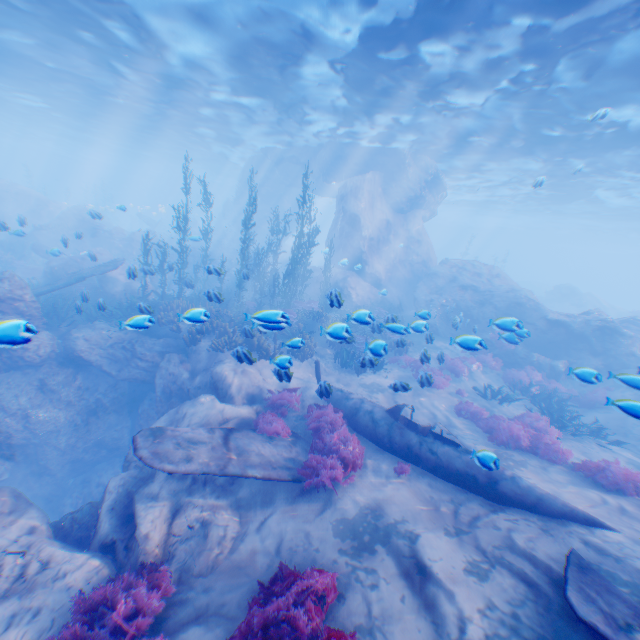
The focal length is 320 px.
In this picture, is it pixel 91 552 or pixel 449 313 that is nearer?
pixel 91 552

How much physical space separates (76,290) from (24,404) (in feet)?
25.6

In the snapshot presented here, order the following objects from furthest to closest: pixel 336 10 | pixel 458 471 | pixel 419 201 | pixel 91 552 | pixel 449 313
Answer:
pixel 419 201, pixel 449 313, pixel 336 10, pixel 458 471, pixel 91 552

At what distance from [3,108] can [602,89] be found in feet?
165

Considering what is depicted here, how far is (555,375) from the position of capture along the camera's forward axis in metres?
16.1

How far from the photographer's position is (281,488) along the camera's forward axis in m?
7.45

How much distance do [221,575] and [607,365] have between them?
1938cm

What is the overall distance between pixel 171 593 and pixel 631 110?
22.2 m

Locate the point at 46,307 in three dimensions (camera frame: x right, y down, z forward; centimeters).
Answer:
(-1306, -60, 1528)

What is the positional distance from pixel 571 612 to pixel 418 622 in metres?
1.95

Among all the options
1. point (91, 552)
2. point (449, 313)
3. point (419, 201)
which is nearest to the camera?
point (91, 552)

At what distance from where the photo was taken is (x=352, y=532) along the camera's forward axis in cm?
589

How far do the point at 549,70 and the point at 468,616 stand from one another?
16.5 m

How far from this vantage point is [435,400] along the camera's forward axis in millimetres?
12992

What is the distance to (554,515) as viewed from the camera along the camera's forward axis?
6059 millimetres

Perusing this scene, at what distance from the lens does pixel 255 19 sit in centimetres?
1175

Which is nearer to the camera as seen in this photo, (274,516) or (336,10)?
(274,516)

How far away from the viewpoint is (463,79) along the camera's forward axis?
13.4 metres

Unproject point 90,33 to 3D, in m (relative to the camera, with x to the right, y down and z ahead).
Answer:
(-10.61, -13.25, 14.80)

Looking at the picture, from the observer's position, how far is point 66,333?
1403 cm

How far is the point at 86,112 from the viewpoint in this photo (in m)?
29.2

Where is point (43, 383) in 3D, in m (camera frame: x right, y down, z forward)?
(-10.56, 2.42, 12.22)
